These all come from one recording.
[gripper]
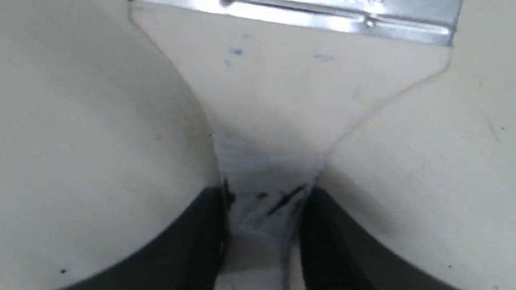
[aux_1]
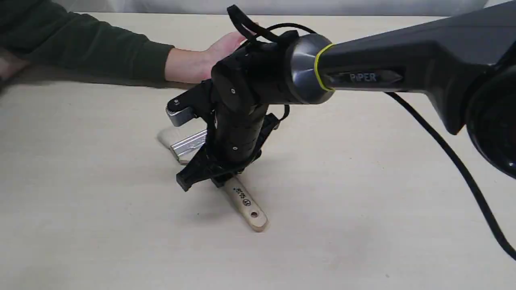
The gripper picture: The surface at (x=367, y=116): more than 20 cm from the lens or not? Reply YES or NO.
NO

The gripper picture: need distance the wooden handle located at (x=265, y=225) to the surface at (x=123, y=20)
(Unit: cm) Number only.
7.2

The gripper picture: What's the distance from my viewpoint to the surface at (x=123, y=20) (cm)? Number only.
10.1

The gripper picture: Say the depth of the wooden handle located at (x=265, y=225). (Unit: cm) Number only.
10.9

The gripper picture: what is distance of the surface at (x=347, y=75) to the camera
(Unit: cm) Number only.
10.1

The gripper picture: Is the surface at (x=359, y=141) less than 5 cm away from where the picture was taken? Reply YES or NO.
NO

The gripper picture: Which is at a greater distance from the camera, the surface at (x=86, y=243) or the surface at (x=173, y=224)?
surface at (x=86, y=243)

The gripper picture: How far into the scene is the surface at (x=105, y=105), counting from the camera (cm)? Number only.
10.6

